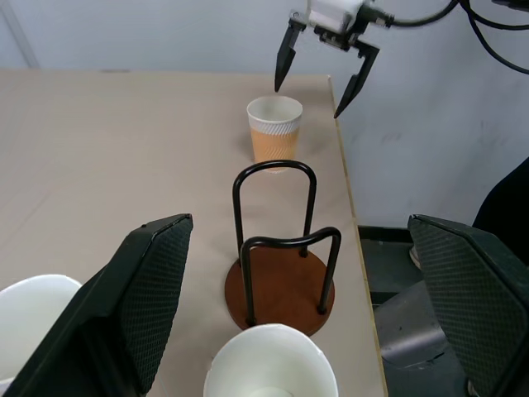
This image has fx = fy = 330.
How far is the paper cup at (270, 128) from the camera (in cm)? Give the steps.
True size ≈ 6.2 cm
Opposite edges: (250, 130), (298, 126)
Size in the image = √((298 − 250)² + (130 − 126)²) = 48 px
Depth = focal length × true size / size in the image = 330 × 6.2 / 48 = 42.6 cm
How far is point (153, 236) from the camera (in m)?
0.075
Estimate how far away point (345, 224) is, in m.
0.377
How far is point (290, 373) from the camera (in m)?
0.225
